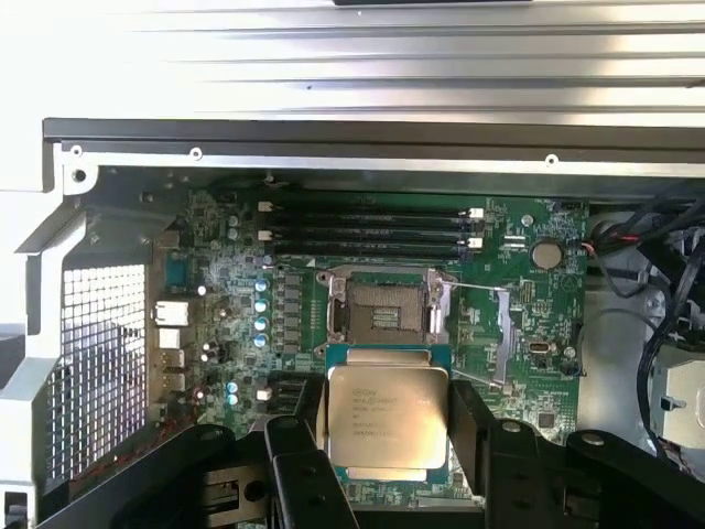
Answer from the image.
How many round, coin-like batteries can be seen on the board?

One

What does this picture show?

A black gripper holds a processor over a green motherboard inside an open metal computer case.

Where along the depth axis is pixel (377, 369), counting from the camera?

140 millimeters

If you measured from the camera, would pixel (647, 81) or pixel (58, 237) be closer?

Pixel (647, 81)

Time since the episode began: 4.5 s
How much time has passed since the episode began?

4.5 seconds have passed since the episode began.

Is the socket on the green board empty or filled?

Empty

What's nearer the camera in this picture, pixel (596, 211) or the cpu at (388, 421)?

The cpu at (388, 421)

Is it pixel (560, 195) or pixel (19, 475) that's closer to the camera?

Pixel (19, 475)

